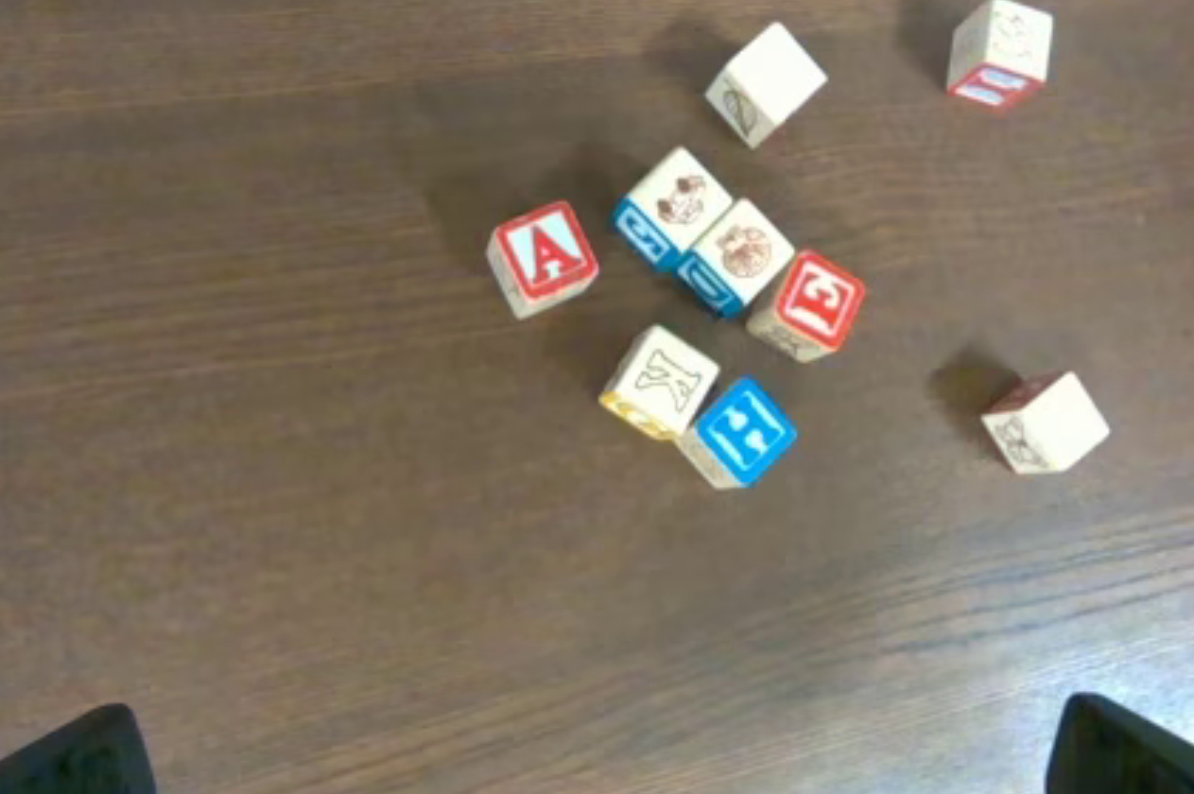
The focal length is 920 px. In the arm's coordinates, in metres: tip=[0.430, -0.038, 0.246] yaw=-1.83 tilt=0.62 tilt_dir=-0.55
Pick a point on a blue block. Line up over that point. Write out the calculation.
Blue block: pixel (645, 236)
Going straight down, the gripper lands at: (466, 603)
Error right in the image: about 0.065 m
Error up in the image: about 0.142 m
Image right, in the arm's axes = (cos(yaw), sin(yaw)) = (cos(-1.83), sin(-1.83)) = (-0.256, -0.967)
Image up, in the arm's axes = (-sin(yaw), cos(yaw)) = (0.967, -0.256)
Move = error right * image right + error up * image up = 0.065 * (-0.256, -0.967) + 0.142 * (0.967, -0.256) = (0.121, -0.099) m
Goal = tip + move = (0.430, -0.038) + (0.121, -0.099) = (0.551, -0.137) m
Distance to move = sqrt(0.121^2 + (-0.099)^2) = 0.156 m
Lined up to begin with (within 0.02 m)? 0.156 >= 0.02, so no
